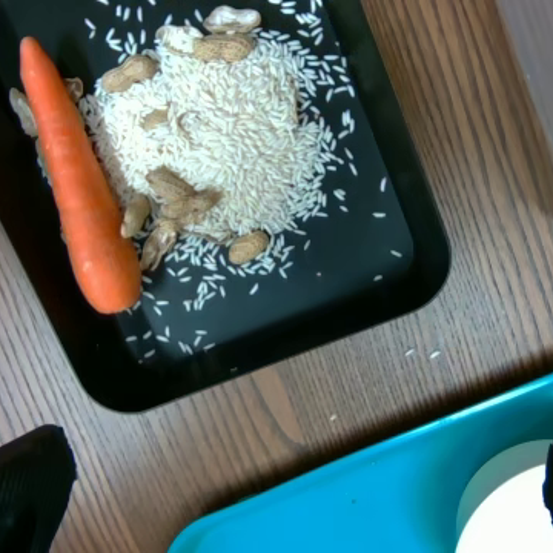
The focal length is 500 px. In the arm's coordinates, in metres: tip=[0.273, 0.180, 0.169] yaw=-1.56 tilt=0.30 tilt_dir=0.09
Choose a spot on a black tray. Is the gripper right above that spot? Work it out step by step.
Black tray: pixel (317, 306)
Where the gripper would land: (316, 292)
Error right in the image ≈ 0.001 m
Error up in the image ≈ -0.008 m
Image right, in the arm's axes = (cos(yaw), sin(yaw)) = (cos(-1.56), sin(-1.56)) = (0.011, -1.000)
Image up, in the arm's axes = (-sin(yaw), cos(yaw)) = (1.000, 0.011)
Move = error right · image right + error up · image up = 0.001 · (0.011, -1.000) + (-0.008) · (1.000, 0.011) = (-0.008, -0.001) m
Goal = tip + move = (0.273, 0.180) + (-0.008, -0.001) = (0.265, 0.179) m
Distance to move = √((-0.008)² + (-0.001)²) = 0.008 m
Lined up (within 0.02 m)? 0.008 < 0.02, so yes
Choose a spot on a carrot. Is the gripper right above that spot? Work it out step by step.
Carrot: pixel (102, 252)
Where the gripper would land: (316, 292)
Error right in the image ≈ -0.103 m
Error up in the image ≈ 0.023 m
Image right, in the arm's axes = (cos(yaw), sin(yaw)) = (cos(-1.56), sin(-1.56)) = (0.011, -1.000)
Image up, in the arm's axes = (-sin(yaw), cos(yaw)) = (1.000, 0.011)
Move = error right · image right + error up · image up = -0.103 · (0.011, -1.000) + 0.023 · (1.000, 0.011) = (0.022, 0.103) m
Goal = tip + move = (0.273, 0.180) + (0.022, 0.103) = (0.295, 0.283) m
Distance to move = √(0.022² + 0.103²) = 0.105 m
Lined up (within 0.02 m)? 0.105 ≥ 0.02, so no
